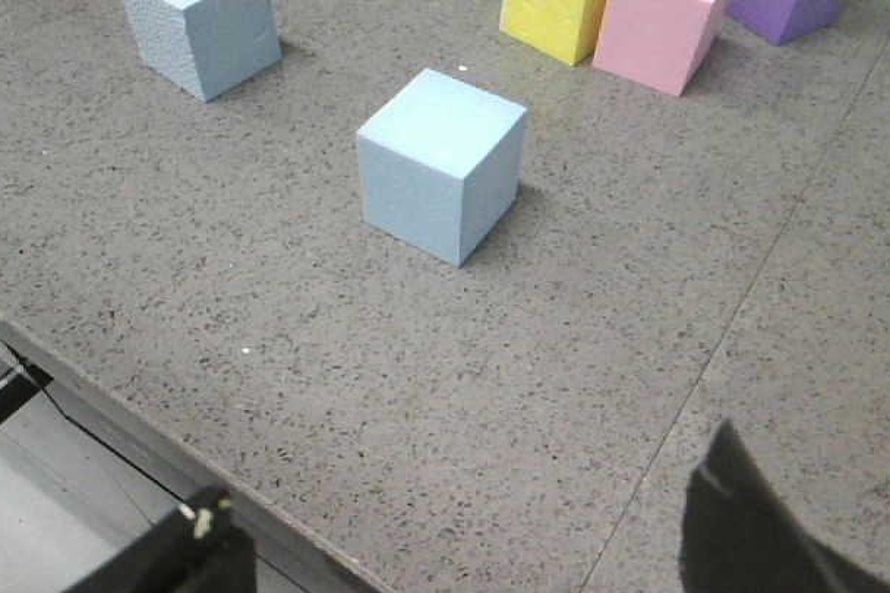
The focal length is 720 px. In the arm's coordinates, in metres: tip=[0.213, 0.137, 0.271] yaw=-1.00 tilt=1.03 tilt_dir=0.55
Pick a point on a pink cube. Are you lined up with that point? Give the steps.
Pink cube: at (655, 43)
Spot straight below the gripper: below the image
Offset right in the image ≈ 0.126 m
Offset up in the image ≈ 0.358 m
Image right, in the arm's axes = (cos(yaw), sin(yaw)) = (cos(-1.00), sin(-1.00)) = (0.540, -0.841)
Image up, in the arm's axes = (-sin(yaw), cos(yaw)) = (0.841, 0.540)
Move = offset right × image right + offset up × image up = 0.126 × (0.540, -0.841) + 0.358 × (0.841, 0.540) = (0.369, 0.087) m
New position = tip + move = (0.213, 0.137) + (0.369, 0.087) = (0.582, 0.224) m
Distance to move = √(0.369² + 0.087²) = 0.379 m
Lined up (within 0.02 m)? 0.379 ≥ 0.02, so no
